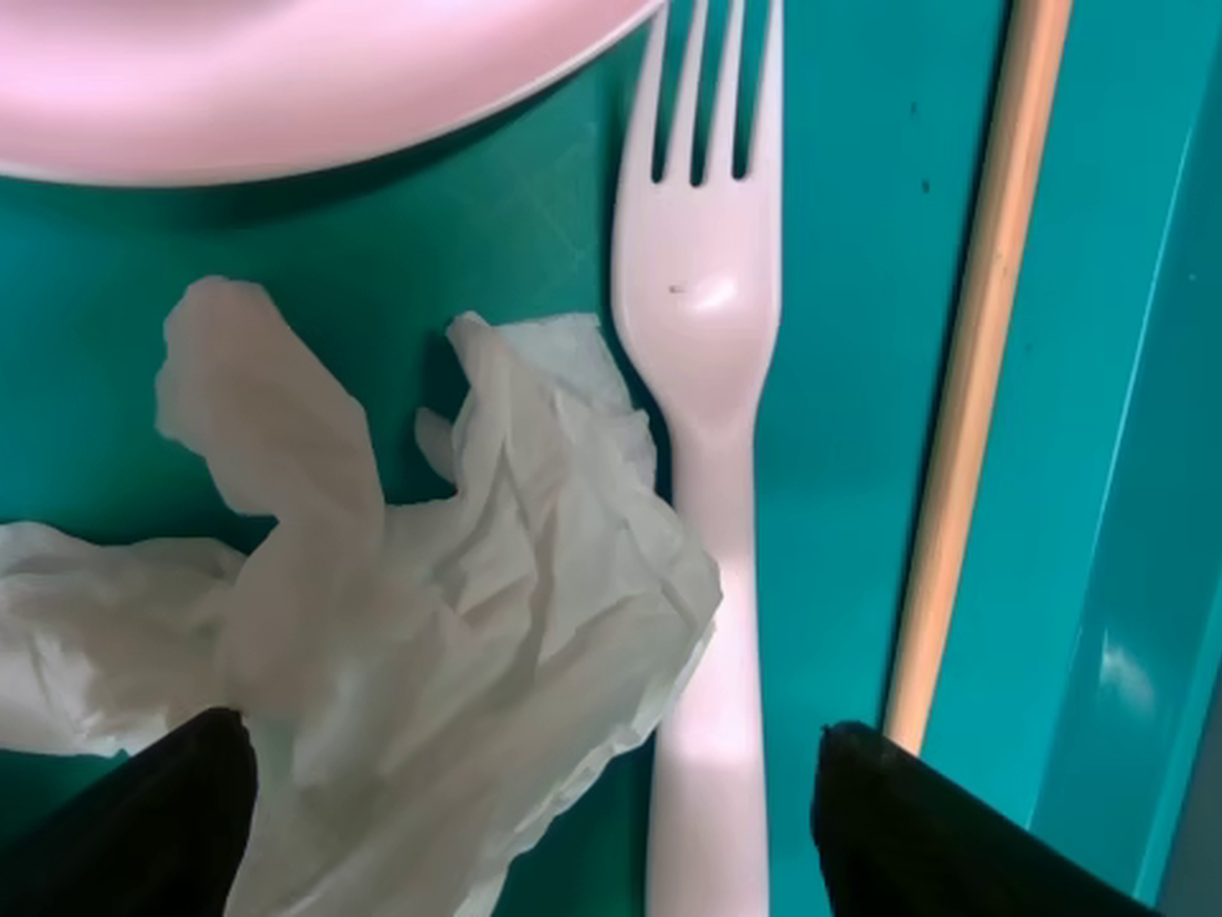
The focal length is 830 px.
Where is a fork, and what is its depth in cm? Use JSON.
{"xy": [696, 230], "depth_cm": 11.6}
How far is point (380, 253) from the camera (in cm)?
11.6
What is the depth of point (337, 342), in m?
0.118
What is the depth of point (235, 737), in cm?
9.1
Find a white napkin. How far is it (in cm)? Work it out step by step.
Position in the image: (446, 645)
Edge pixels: (158, 391), (506, 868)
Size in the image = √((506 − 158)² + (868 − 391)²) = 590 px
Physical size ≈ 7.7 cm
Distance from the camera = focal length × physical size / size in the image = 830 × 7.7 / 590 = 10.8 cm
